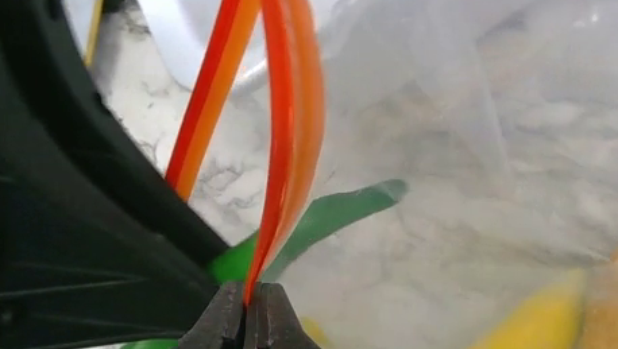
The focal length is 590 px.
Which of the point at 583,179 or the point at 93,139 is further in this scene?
the point at 583,179

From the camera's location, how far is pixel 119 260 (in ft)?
0.55

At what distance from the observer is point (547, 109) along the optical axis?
1.140 feet

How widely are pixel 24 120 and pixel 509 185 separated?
0.28 metres

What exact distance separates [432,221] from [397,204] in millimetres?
26

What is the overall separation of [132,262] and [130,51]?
399mm

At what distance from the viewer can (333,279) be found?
0.39 m

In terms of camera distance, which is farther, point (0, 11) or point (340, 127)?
point (340, 127)

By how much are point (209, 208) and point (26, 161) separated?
11.98 inches

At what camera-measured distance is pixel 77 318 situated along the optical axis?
17.6 centimetres

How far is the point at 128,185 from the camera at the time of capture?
0.18m

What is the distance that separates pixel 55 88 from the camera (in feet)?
0.55

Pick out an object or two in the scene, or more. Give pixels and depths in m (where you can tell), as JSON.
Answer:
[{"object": "zipper", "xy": [288, 55]}, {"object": "zip-top bag", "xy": [582, 84], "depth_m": 0.342}]

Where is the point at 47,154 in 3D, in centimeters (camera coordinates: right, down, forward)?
(-7.0, -0.5, 15.3)

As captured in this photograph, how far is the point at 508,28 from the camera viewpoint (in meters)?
0.37

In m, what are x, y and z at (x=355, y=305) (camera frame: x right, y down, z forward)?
(0.030, 0.085, 0.376)

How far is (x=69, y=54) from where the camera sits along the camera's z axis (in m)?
0.17

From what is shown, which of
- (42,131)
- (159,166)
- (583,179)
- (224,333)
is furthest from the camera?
(159,166)
